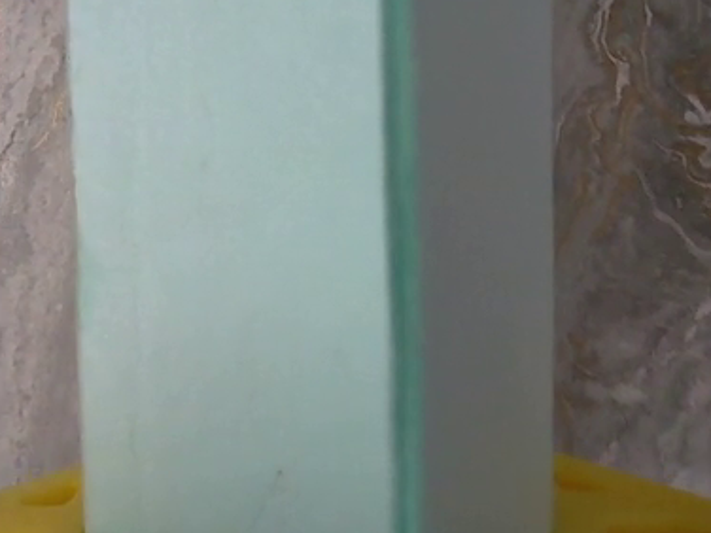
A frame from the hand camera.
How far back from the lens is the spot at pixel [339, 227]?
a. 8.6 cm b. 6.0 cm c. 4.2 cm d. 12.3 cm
b. 6.0 cm
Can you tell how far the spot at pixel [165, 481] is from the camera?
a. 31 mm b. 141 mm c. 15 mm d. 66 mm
d. 66 mm
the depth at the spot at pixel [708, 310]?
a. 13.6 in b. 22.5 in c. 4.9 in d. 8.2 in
d. 8.2 in
